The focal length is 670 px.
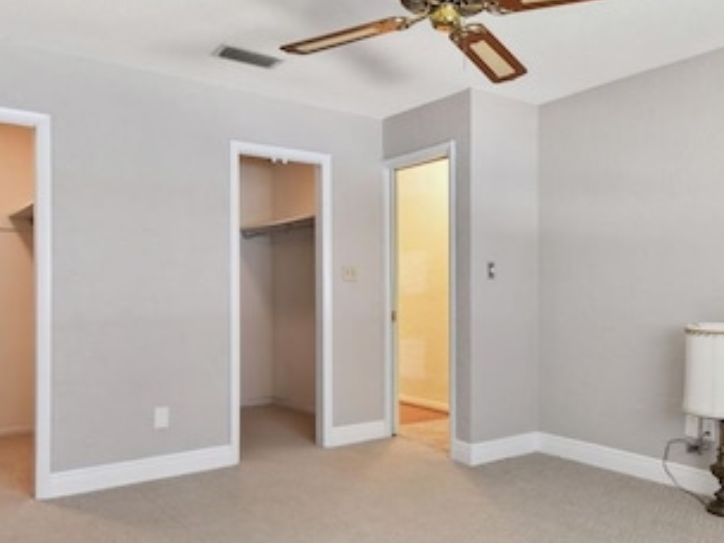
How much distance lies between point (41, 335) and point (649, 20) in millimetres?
3671

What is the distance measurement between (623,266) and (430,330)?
2.81m

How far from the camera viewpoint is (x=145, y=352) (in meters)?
4.28

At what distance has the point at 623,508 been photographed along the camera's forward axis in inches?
132

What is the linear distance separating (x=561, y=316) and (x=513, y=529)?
181 cm

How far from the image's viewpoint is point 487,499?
362cm

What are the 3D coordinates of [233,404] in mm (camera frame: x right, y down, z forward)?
(-824, 894, 4572)

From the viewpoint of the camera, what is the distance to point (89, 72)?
13.7ft

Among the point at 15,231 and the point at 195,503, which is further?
the point at 15,231

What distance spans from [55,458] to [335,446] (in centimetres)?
180

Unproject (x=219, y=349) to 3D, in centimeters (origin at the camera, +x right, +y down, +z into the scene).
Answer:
(-90, 52, 453)

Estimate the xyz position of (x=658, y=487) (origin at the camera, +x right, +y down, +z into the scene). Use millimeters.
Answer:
(1745, 1268, 3680)

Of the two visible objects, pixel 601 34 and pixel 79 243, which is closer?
pixel 601 34

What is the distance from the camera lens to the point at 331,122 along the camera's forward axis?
502 centimetres

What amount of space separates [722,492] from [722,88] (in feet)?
7.17

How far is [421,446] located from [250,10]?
3100mm

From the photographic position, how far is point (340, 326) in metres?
5.04

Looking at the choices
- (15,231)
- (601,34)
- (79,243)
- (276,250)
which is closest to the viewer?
(601,34)

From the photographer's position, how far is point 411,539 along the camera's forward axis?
3.07 meters

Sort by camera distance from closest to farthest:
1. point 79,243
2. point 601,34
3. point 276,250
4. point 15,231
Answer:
1. point 601,34
2. point 79,243
3. point 15,231
4. point 276,250

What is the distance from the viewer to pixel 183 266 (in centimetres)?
443

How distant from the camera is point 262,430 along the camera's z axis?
5.64m
